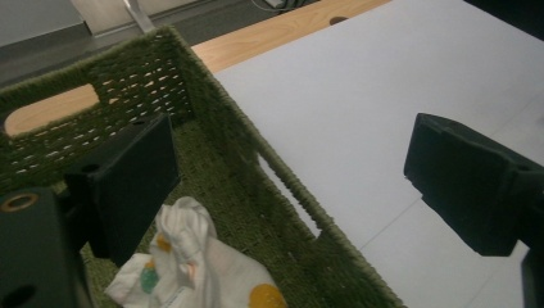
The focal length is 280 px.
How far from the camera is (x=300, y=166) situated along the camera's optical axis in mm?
319

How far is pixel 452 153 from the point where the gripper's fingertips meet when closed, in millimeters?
55

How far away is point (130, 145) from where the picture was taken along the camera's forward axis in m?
0.07

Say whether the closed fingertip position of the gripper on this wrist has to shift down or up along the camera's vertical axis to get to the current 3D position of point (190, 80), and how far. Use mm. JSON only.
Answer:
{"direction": "up", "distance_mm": 69}

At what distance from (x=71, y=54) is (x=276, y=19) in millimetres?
1345

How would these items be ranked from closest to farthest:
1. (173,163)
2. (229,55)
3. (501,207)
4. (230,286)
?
(501,207) < (173,163) < (230,286) < (229,55)

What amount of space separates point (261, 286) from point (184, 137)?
0.19 metres

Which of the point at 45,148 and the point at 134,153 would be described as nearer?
the point at 134,153

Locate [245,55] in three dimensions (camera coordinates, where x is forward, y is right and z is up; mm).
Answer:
(450, -43, 159)

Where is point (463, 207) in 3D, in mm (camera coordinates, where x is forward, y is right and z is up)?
(75, 52, -14)

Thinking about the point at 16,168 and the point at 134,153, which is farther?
the point at 16,168

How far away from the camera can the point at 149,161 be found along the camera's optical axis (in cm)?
8.1

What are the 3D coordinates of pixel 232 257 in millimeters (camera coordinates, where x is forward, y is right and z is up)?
(227, -32, -84)

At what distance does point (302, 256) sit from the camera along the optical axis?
0.777ft

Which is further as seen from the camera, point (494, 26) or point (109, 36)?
point (109, 36)

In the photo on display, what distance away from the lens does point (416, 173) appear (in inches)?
3.60

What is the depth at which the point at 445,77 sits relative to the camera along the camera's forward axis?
42.4cm

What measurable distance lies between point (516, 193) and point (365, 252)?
226mm

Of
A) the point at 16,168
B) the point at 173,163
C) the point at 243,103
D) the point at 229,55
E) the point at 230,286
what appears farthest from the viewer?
the point at 229,55

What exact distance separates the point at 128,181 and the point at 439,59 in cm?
51.2

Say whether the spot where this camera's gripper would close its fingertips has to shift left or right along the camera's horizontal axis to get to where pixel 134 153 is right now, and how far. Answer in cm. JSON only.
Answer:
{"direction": "left", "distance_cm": 4.2}

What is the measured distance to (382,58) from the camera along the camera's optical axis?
17.36 inches

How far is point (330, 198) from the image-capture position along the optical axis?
0.30 metres

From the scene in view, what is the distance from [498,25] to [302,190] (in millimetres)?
595

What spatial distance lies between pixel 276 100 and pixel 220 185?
145 millimetres

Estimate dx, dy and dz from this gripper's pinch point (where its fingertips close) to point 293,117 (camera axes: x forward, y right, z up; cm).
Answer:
(25.2, 2.2, 4.3)

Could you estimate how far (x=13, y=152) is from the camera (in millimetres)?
251
